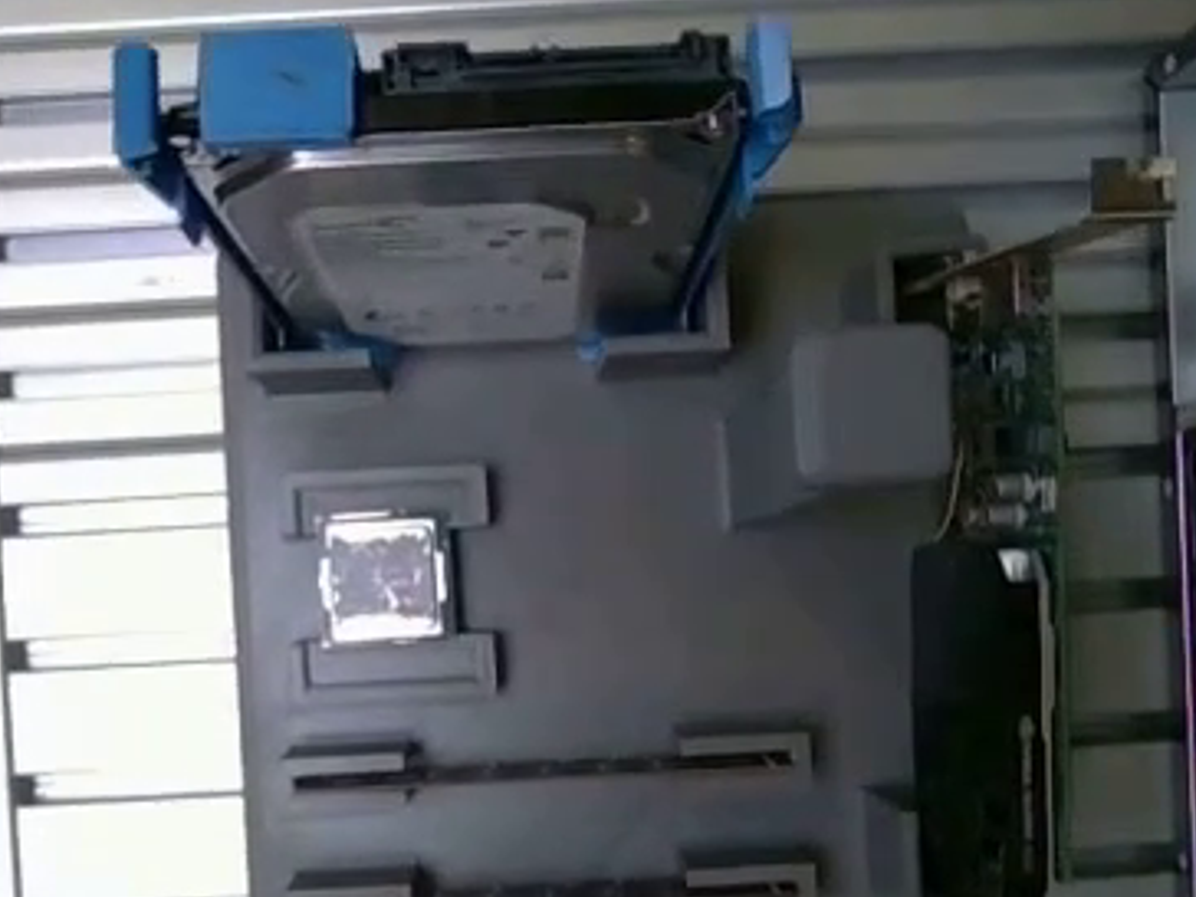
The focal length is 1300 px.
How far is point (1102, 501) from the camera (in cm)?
38.0
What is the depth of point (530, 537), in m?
0.37
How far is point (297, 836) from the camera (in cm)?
37.3
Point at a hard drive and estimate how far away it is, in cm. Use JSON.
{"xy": [432, 198], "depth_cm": 24.7}
